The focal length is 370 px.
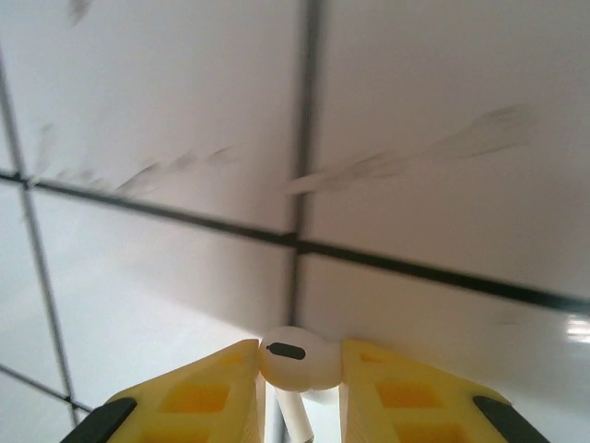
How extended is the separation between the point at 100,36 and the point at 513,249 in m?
0.11

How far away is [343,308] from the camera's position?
0.09m

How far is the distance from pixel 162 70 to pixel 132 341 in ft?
0.30

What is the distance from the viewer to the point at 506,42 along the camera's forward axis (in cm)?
6.0

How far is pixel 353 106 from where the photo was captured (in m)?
0.07

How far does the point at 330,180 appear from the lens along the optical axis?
80mm

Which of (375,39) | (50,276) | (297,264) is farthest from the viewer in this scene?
(50,276)

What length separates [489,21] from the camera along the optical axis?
6.0cm

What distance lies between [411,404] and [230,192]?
61 mm

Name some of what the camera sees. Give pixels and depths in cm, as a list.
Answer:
- white tiled table (415,111): 6.9 cm
- small white earbud (293,355): 8.8 cm

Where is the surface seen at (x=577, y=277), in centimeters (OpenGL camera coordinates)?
(5.3, -1.0, -6.7)

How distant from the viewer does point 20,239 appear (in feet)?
0.43

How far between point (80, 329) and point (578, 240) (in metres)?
0.15

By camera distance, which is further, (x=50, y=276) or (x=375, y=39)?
(x=50, y=276)

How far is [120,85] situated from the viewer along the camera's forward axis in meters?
0.09

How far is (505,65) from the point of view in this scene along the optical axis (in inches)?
2.41

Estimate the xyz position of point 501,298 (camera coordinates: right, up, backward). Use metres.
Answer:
(0.042, -0.015, -0.074)

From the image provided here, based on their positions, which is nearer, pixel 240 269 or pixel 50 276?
pixel 240 269
